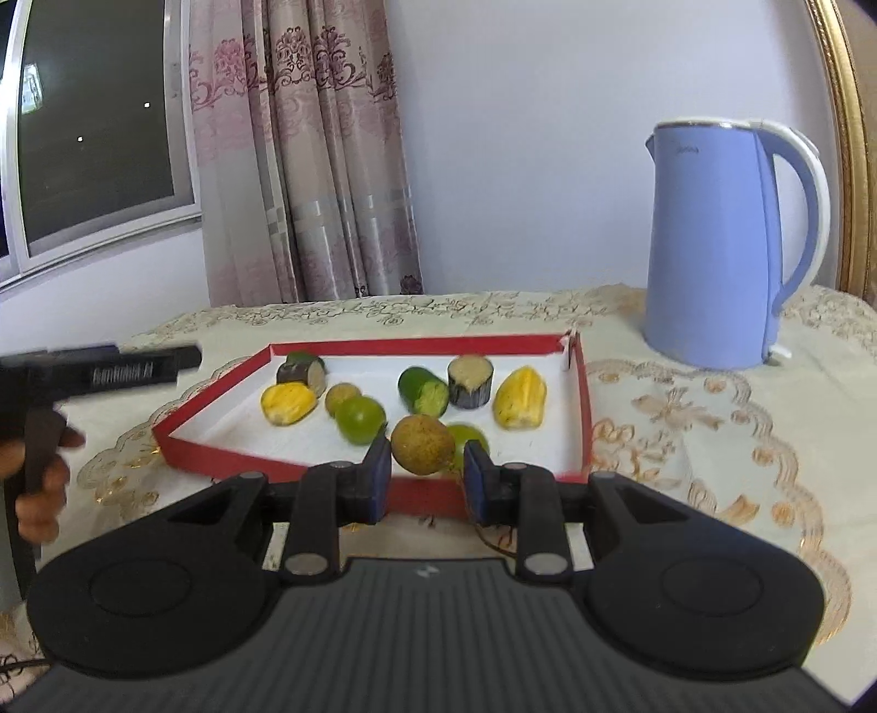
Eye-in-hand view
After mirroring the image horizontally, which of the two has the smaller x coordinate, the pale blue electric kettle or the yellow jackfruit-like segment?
The pale blue electric kettle.
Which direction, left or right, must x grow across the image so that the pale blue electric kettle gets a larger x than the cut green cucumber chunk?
Right.
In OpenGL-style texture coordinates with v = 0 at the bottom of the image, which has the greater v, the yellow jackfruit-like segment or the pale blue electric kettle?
The pale blue electric kettle.
